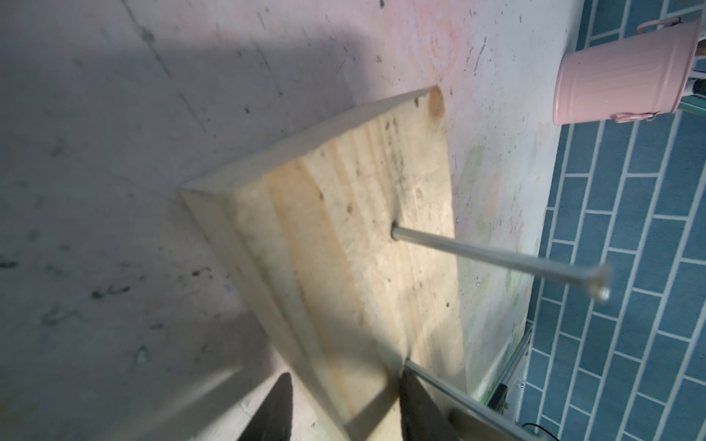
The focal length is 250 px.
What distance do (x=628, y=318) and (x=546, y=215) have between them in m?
0.220

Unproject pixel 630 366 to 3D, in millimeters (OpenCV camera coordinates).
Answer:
(544, 229, 469)

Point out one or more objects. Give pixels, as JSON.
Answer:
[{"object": "long nail", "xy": [496, 259]}]

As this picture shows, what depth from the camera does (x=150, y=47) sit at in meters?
0.061

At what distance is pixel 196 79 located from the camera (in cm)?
6.8

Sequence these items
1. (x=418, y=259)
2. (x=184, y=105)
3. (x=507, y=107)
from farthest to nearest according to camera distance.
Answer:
(x=507, y=107)
(x=418, y=259)
(x=184, y=105)

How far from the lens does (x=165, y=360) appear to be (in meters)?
0.074

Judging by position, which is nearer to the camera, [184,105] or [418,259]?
[184,105]

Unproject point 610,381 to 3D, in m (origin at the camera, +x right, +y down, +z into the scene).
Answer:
(0.534, 0.270, 0.494)

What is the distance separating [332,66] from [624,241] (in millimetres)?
621

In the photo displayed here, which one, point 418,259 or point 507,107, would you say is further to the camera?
point 507,107

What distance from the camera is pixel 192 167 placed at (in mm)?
71

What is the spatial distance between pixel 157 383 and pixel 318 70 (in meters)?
0.111

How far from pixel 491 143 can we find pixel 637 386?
594 mm

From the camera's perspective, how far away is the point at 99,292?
0.062 meters

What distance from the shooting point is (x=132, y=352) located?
0.069 m

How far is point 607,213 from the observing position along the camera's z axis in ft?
1.493

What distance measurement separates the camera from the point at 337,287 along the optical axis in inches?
2.65
